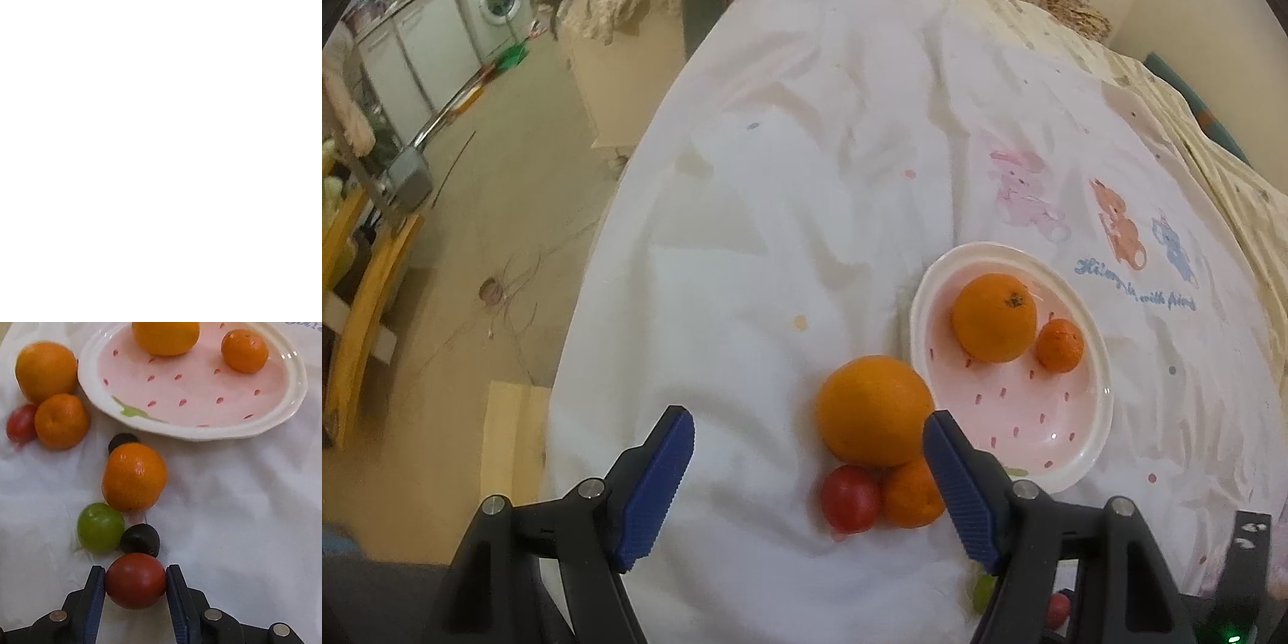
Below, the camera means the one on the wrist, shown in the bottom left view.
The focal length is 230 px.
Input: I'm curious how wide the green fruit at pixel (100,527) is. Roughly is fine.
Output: 3cm
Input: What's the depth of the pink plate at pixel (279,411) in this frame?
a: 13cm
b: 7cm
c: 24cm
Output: a
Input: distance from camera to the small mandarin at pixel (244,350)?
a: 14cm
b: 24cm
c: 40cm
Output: a
